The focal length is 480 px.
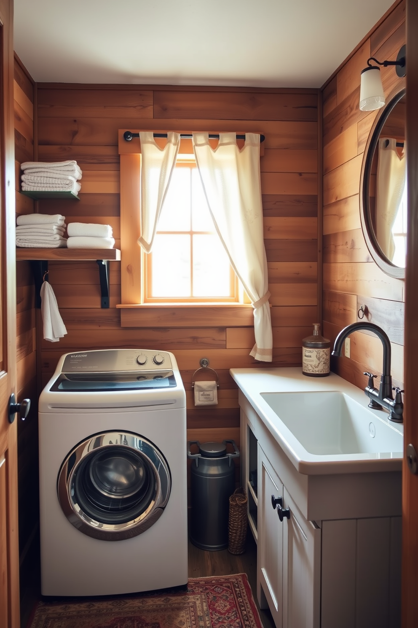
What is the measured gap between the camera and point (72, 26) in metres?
2.02

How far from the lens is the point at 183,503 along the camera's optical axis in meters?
2.13

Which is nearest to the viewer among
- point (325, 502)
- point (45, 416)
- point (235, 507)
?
point (325, 502)

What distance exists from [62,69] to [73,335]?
1.36 m

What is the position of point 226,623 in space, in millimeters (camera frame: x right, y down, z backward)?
(72, 1275, -2002)

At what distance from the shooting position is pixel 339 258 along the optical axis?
2.48m

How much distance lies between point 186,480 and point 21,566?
3.05 feet

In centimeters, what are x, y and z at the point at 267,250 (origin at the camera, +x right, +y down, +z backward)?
(33, -36, -272)

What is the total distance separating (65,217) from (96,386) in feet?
3.22

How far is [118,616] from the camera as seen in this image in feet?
6.72

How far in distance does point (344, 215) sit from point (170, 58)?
1.12 metres

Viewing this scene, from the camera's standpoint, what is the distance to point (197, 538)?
255 centimetres

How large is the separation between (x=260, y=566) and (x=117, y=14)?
2.34 metres

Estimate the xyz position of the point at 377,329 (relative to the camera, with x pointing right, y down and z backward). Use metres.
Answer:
(0.59, 0.05, -1.69)

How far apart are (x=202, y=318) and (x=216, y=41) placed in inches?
53.0

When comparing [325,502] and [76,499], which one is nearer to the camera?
[325,502]

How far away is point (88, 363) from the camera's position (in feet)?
8.05

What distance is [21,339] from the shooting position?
2.37 metres

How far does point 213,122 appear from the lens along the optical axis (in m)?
2.64

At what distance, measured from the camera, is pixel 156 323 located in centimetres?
266

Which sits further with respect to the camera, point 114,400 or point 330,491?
point 114,400

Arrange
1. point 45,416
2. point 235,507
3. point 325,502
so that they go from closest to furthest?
point 325,502, point 45,416, point 235,507

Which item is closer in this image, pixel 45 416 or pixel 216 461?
pixel 45 416
